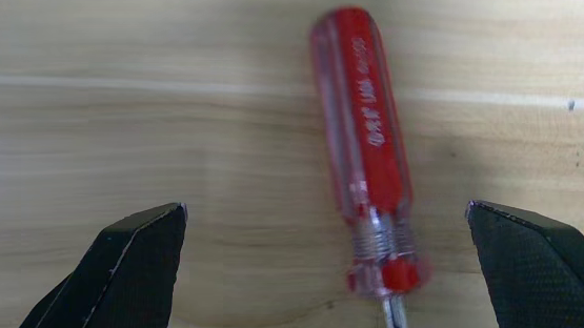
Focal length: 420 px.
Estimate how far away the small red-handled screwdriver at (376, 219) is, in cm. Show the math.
True size ≈ 1.8 cm
Endpoints: (347, 224), (409, 214)
Size in pixels = √((409 - 347)² + (224 - 214)²) = 63 px
Distance from the camera = focal length × true size / size in pixels = 420 × 1.8 / 63 = 12.0 cm
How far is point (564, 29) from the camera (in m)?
0.145
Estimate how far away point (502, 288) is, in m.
0.087
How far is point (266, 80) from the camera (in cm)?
13.5
